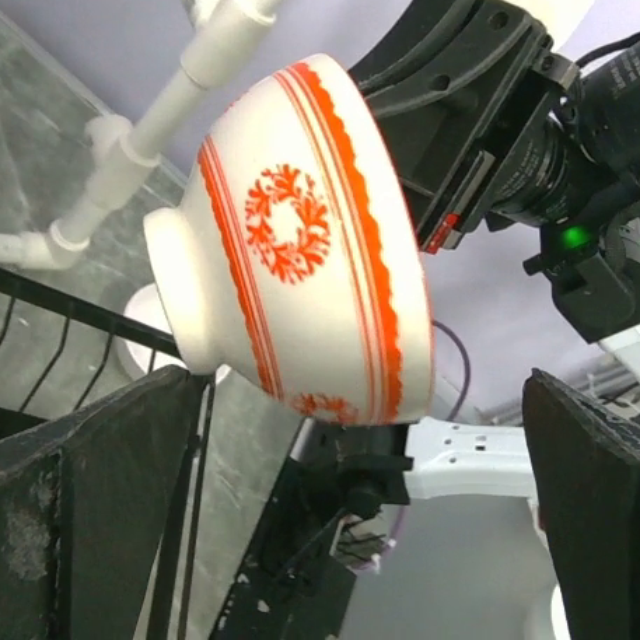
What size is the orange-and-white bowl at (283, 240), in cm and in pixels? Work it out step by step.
True size ≈ 9.1 cm
Edge pixels: (239, 100), (332, 421)
Size in the image = sqrt((332 - 239)^2 + (421 - 100)^2) = 334 px
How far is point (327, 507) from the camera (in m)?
0.604
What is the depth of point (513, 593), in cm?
80.2
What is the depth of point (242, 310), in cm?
15.4
